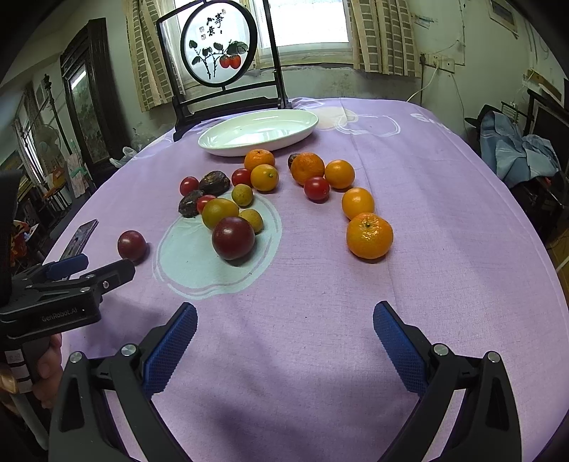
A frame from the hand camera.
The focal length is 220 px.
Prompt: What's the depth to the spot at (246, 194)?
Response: It's 26.0 cm away.

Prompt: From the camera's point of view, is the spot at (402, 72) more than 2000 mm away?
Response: no

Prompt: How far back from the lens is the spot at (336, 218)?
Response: About 23.3 cm from the camera.

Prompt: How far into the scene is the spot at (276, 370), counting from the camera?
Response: I'd estimate 13.4 cm.

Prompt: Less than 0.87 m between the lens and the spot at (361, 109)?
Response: yes

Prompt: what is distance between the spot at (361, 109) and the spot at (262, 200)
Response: ~43.2 cm

